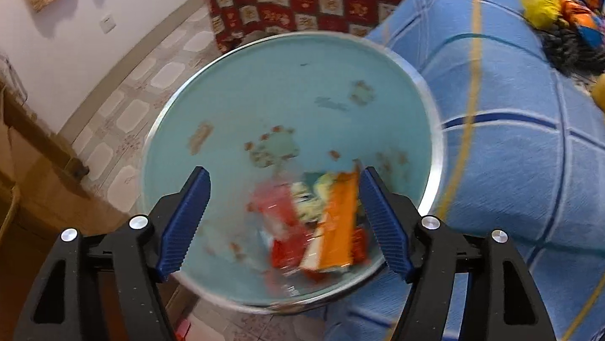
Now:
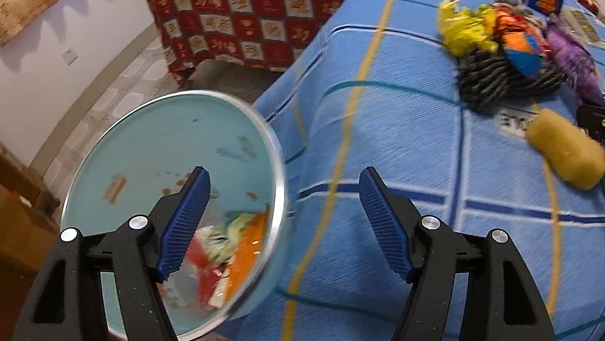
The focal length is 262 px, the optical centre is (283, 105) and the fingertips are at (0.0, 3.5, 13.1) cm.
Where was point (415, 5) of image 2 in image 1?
out of view
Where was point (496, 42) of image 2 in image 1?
[566, 21]
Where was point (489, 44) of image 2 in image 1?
[562, 21]
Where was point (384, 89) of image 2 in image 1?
[496, 42]
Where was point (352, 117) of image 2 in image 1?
[477, 61]
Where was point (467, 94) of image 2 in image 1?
[552, 56]
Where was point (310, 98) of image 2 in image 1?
[411, 54]
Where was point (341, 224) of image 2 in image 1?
[484, 149]
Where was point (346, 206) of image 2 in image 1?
[486, 133]
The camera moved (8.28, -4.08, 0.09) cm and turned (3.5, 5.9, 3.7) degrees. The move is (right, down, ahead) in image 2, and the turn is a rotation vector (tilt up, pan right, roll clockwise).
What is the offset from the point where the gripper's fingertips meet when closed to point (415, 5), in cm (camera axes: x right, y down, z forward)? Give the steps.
In image 1: out of view, so can't triangulate
Depth ≈ 25.8 cm
Right of the camera ≈ 15.2 cm
Down from the camera ≈ -11.4 cm
Offset = (right, down, depth) - fingertips = (15.2, -11.4, 25.8) - (0.0, 3.5, 13.1) = (15.2, -14.9, 12.7) cm
Is that point where the fingertips would close? no
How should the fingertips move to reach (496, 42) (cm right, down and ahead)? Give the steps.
In image 1: (566, 21)
Lens distortion: too large to triangulate
Depth ≈ 15.8 cm
Right of the camera ≈ 17.6 cm
Down from the camera ≈ -5.1 cm
Offset = (right, down, depth) - fingertips = (17.6, -5.1, 15.8) - (0.0, 3.5, 13.1) = (17.6, -8.6, 2.7) cm
Is that point where the fingertips would close? no
